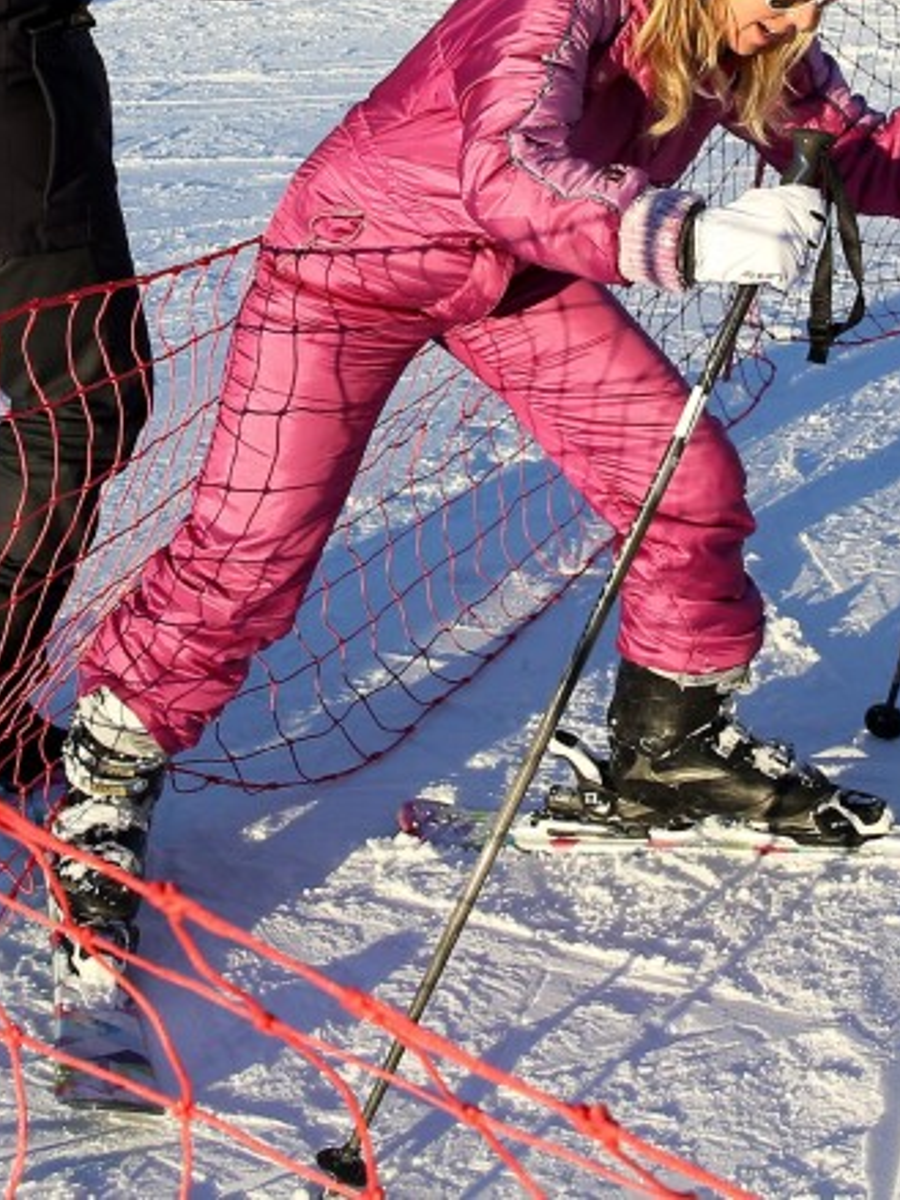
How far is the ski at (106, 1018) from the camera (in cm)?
266.0
